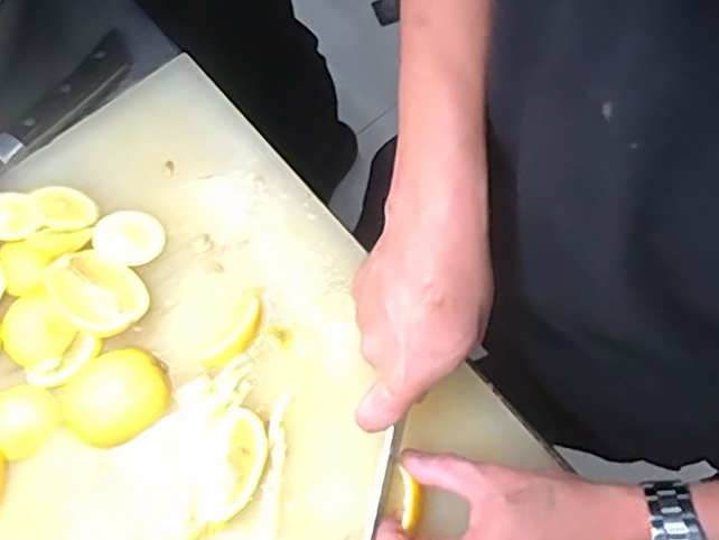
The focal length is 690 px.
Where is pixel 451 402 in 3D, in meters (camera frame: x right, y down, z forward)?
(0.062, 0.089, 0.465)

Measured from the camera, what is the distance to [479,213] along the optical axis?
0.353 metres

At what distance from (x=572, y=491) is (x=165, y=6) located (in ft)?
1.974

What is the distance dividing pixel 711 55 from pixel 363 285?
0.705 feet

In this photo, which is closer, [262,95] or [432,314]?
[432,314]

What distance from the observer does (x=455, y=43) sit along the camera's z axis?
0.345m

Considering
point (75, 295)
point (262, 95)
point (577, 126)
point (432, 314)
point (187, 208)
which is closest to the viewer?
point (577, 126)

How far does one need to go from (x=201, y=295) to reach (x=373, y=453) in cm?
15.2

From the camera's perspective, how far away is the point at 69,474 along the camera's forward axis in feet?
1.399

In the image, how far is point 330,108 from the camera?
48.93 inches

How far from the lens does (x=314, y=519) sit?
1.367 feet

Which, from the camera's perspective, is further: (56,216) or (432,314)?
(56,216)

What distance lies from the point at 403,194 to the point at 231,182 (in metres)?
0.169

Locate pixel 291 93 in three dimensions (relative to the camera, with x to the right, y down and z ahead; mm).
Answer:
(-107, -279, 1100)

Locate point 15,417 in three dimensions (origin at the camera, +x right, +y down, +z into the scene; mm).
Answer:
(-213, 91, 429)

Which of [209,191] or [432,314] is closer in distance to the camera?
[432,314]

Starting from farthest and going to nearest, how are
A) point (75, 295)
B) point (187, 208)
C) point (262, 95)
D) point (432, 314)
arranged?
point (262, 95) > point (187, 208) > point (75, 295) > point (432, 314)

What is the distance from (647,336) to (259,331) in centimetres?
23.1

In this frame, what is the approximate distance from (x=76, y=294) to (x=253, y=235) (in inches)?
4.63

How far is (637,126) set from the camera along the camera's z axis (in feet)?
0.796

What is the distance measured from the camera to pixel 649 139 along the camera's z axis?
0.794 ft

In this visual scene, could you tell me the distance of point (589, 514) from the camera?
1.136 ft

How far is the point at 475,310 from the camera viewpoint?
1.197 feet
